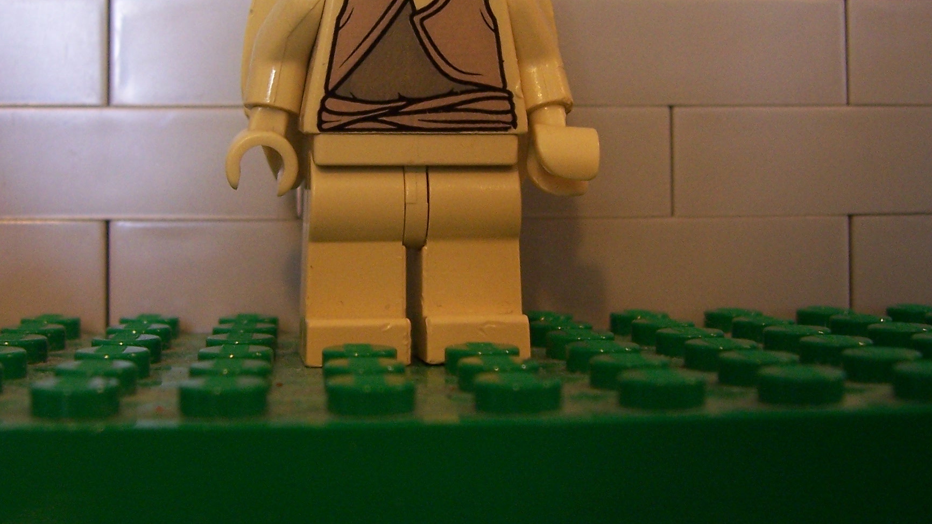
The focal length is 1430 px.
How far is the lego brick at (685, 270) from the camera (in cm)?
13.3
